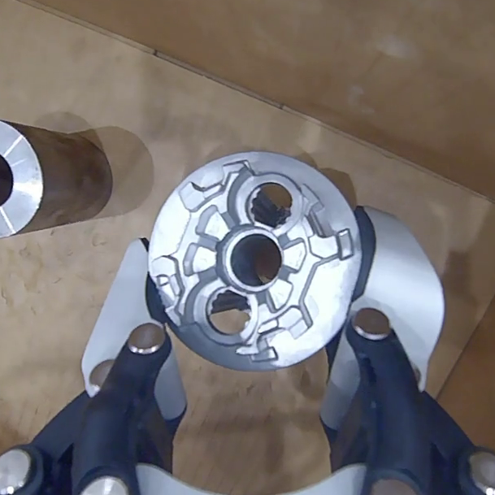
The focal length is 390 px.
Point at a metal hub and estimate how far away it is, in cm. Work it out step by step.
Location: (232, 244)
Endpoints: (216, 160), (301, 360)
Apparent span = sqrt((301 - 216)^2 + (360 - 160)^2) = 217 px
Real span: about 5.5 cm
Depth = focal length * real span / apparent span = 390 * 5.5 / 217 = 9.9 cm
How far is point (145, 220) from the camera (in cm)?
17.2
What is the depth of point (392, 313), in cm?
9.0
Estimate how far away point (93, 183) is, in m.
0.153
